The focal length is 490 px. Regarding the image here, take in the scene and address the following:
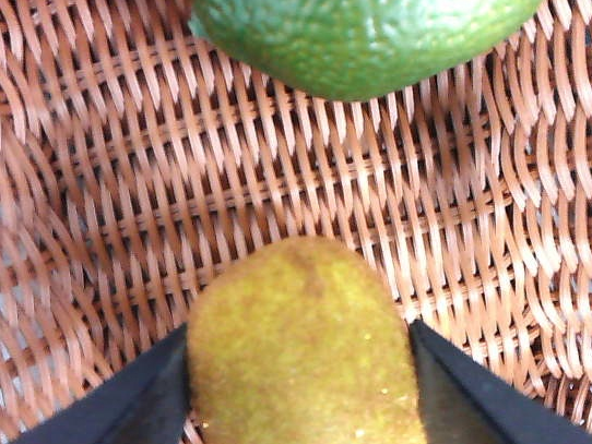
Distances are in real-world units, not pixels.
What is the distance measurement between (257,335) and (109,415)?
33 mm

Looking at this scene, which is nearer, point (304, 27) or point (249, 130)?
point (304, 27)

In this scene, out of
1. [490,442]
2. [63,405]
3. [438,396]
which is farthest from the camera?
[63,405]

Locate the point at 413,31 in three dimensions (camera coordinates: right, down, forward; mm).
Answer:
(24, -39, 101)

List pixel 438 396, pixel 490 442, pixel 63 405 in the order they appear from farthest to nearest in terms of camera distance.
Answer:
pixel 63 405 → pixel 438 396 → pixel 490 442

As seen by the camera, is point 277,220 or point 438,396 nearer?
point 438,396

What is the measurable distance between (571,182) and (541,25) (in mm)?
44

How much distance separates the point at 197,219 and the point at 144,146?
0.088 feet

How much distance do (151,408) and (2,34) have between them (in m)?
0.11

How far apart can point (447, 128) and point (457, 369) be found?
82 mm

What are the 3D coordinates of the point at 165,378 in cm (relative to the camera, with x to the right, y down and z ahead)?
(-2.6, 3.1, 9.9)

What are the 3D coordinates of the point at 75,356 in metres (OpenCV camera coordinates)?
(-0.064, 0.039, 0.148)

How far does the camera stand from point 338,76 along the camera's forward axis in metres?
0.11

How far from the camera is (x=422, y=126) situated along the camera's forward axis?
0.15 metres

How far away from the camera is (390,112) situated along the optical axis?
0.15 m

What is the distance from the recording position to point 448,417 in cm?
9.5

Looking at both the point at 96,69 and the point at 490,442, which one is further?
the point at 96,69

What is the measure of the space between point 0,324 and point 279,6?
0.346ft

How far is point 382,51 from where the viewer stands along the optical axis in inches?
4.11

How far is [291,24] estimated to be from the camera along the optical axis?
102mm

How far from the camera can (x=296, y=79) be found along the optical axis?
0.12m

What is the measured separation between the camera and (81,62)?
144mm

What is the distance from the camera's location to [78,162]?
149 mm
